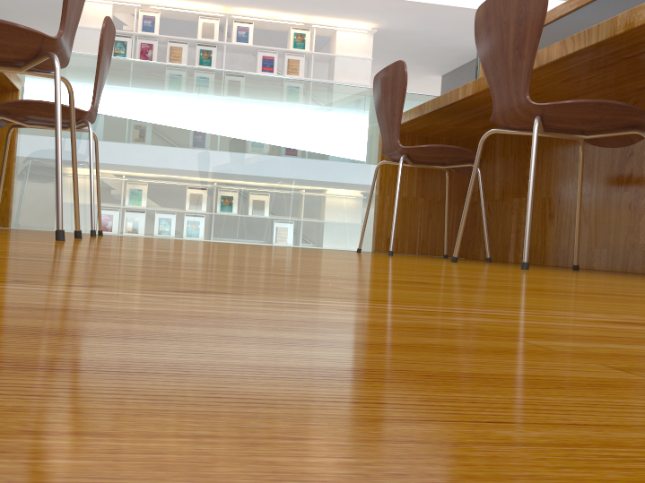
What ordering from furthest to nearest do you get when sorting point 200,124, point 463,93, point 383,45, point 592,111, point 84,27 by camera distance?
point 383,45 → point 84,27 → point 200,124 → point 463,93 → point 592,111

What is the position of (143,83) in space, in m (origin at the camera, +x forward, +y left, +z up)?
(3.41, 0.77, 0.69)

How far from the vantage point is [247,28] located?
956 centimetres

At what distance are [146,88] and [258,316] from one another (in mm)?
3269

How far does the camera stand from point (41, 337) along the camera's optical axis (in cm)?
21

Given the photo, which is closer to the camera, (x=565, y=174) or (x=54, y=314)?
(x=54, y=314)

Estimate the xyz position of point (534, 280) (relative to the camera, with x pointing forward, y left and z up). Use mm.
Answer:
(1043, -273, -49)

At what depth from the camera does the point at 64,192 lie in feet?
10.9

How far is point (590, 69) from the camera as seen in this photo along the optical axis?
2.23 metres

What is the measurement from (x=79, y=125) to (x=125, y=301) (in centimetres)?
230

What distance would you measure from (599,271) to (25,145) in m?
2.30

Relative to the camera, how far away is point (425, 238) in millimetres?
3727

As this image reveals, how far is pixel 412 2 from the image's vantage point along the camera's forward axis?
8798 mm

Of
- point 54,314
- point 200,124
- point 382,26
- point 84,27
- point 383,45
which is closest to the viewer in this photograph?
point 54,314

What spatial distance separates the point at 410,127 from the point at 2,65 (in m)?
2.18

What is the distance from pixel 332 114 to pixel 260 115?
0.34m

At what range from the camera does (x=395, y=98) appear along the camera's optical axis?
2.83 meters

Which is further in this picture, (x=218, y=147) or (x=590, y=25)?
(x=218, y=147)

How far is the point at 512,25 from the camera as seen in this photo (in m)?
1.92

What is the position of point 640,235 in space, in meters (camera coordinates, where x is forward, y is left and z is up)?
(2.49, -0.97, 0.02)

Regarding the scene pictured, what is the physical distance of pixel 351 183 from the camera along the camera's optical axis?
3699 millimetres

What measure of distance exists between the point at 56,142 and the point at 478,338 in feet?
4.31

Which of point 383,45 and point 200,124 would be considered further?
point 383,45
